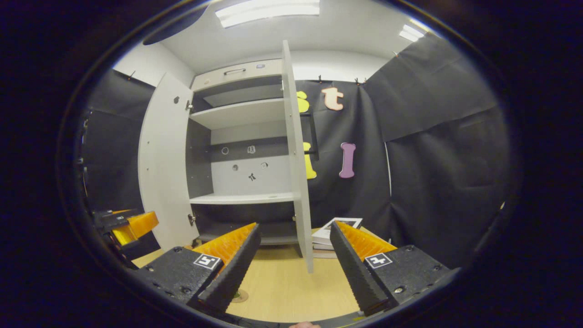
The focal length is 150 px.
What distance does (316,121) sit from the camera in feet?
3.40

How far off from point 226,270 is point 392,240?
1377 millimetres

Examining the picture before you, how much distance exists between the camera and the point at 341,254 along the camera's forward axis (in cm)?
9.7

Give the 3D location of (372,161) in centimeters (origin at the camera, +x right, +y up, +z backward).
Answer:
(62.6, 4.9, -101.0)

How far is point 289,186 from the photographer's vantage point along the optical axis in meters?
0.79

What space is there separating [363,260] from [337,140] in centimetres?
104.4

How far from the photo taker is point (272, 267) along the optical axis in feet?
1.66

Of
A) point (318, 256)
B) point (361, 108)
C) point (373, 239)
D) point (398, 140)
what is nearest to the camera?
point (373, 239)

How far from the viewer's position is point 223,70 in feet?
1.71

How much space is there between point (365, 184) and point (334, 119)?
24.68 inches

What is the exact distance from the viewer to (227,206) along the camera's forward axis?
0.85 m

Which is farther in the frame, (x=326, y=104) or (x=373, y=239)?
(x=326, y=104)

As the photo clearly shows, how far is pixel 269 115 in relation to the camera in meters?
0.69

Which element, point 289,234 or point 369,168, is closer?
point 289,234

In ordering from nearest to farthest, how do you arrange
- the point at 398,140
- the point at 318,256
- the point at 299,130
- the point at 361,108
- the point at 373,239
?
the point at 373,239, the point at 299,130, the point at 318,256, the point at 398,140, the point at 361,108

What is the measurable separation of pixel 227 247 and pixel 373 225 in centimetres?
126.7

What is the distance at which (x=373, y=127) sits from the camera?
100.6cm

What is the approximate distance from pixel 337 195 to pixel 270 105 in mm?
839

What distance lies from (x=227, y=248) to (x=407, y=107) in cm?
114.6

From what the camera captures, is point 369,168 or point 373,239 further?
point 369,168

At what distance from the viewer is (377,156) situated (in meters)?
1.00

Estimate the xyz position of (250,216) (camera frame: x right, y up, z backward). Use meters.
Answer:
(-0.268, -0.361, -0.868)

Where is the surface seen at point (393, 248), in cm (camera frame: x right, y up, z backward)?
(7.6, -7.0, -7.4)
